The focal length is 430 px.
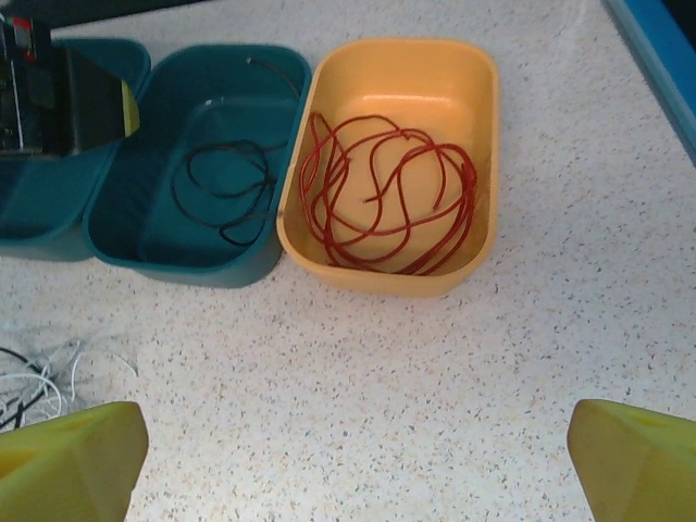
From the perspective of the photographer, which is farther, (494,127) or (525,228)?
(525,228)

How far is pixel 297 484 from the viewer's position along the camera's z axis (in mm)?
309

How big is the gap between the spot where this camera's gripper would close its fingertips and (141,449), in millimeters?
48

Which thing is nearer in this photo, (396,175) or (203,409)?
(203,409)

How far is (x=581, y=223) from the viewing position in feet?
1.22

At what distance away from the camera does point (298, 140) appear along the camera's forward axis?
1.171 feet

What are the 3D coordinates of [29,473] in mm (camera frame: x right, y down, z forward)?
(-48, 31, 63)

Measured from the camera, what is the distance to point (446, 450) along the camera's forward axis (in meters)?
0.31

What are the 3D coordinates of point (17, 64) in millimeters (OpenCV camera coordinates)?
(-163, -99, 208)

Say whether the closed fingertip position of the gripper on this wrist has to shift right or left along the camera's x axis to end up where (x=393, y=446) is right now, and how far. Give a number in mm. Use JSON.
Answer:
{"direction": "right", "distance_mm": 31}

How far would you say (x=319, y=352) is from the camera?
34.8cm

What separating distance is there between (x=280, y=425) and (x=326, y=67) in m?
0.32

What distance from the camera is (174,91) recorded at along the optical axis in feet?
1.44

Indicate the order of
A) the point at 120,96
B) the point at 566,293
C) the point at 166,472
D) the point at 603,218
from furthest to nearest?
the point at 603,218, the point at 566,293, the point at 166,472, the point at 120,96

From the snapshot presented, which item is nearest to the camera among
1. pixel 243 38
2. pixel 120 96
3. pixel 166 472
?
pixel 120 96

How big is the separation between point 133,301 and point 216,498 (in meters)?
0.19

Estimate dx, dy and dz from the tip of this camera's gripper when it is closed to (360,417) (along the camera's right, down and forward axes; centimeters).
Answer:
(0.7, 8.1, 23.1)

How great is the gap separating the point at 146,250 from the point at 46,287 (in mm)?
103

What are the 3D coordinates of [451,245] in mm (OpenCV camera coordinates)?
(89, -18, 370)

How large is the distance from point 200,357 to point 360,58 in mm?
314

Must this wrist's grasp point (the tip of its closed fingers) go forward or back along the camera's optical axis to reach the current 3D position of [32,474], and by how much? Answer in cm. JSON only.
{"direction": "back", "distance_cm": 3.0}

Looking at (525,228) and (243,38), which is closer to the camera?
(525,228)

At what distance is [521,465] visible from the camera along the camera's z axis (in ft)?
0.98

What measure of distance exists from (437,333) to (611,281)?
0.492 feet

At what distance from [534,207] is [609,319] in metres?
0.11

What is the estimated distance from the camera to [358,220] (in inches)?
15.41

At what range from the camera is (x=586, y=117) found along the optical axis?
1.364 ft
